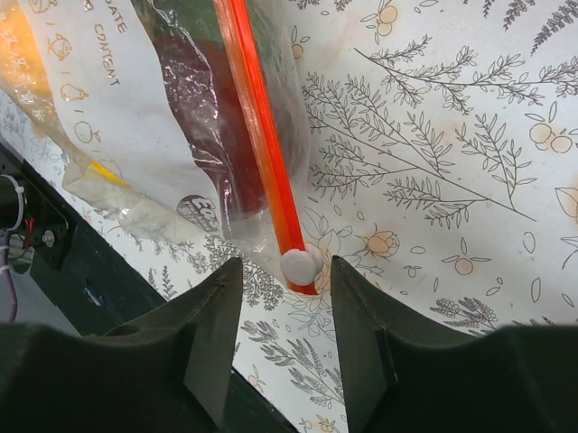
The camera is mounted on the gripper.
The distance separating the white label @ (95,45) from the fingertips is 12 centimetres.
